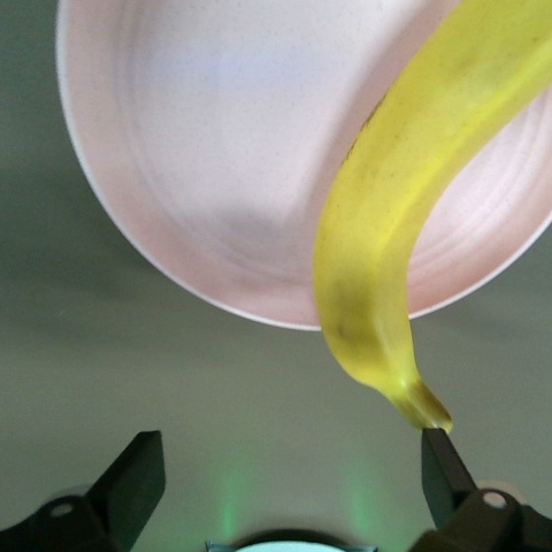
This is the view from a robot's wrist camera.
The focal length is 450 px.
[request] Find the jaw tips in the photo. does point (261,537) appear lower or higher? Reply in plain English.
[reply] Point (261,537) is lower in the photo.
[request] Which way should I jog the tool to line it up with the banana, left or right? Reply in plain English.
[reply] Confirmed: right.
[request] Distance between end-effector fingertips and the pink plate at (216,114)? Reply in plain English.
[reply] roughly 131 mm
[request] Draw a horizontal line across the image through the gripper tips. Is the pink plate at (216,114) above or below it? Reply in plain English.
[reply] In the image, the pink plate at (216,114) is above the gripper tips.
